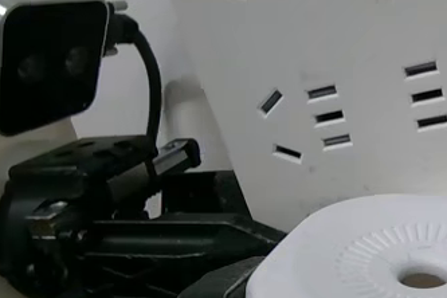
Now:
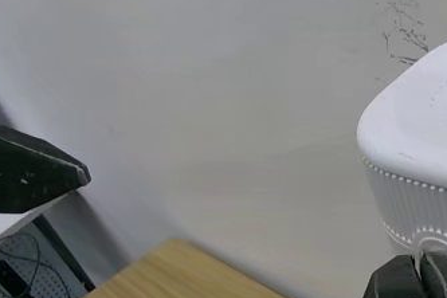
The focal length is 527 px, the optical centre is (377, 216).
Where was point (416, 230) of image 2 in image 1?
moved
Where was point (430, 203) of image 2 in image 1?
moved
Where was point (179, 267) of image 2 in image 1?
out of view
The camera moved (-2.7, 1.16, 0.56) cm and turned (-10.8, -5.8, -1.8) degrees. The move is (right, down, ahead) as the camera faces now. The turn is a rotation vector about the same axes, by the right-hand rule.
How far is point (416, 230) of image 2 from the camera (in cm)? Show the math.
Same point in image 1: it moved, so can't triangulate
Estimated depth: about 10.0 cm
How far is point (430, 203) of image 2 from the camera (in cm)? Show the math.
Same point in image 1: it moved, so can't triangulate
Estimated depth: about 9.4 cm
